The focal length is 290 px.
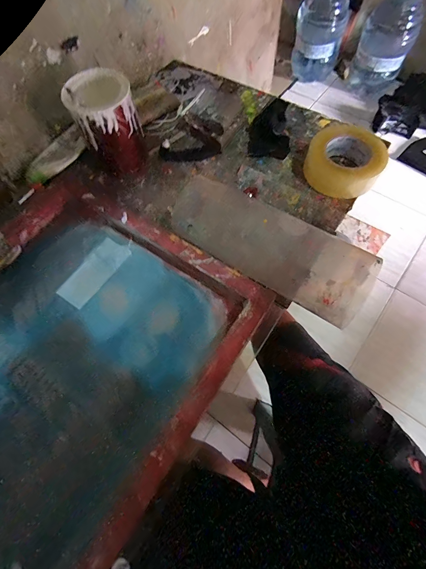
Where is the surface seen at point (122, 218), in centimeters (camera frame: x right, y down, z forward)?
(-15.3, -11.1, 48.4)

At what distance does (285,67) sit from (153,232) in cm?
170.3

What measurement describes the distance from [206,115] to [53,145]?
0.316m

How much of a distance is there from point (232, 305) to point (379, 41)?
1.578 metres

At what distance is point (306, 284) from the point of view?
0.473 metres

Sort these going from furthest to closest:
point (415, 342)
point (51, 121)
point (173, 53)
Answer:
point (415, 342) > point (173, 53) > point (51, 121)

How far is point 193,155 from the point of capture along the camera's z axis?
1.919ft

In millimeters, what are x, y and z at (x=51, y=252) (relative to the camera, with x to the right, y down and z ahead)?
(-294, -58, 524)

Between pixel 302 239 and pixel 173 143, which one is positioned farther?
pixel 173 143

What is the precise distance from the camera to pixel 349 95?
1.502 meters

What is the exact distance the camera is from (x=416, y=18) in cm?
130.0

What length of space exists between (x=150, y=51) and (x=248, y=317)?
668 mm

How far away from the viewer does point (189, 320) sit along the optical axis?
448 mm

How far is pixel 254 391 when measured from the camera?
3.357 feet

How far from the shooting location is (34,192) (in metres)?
0.523

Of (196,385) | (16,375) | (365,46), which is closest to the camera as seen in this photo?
(196,385)

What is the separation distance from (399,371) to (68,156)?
46.88 inches

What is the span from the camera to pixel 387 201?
128.5 centimetres

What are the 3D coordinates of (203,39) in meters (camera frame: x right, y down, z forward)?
(-0.024, -0.651, 0.764)

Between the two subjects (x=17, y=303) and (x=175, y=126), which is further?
(x=175, y=126)

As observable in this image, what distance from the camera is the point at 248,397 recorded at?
102.4 cm

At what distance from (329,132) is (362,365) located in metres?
0.828
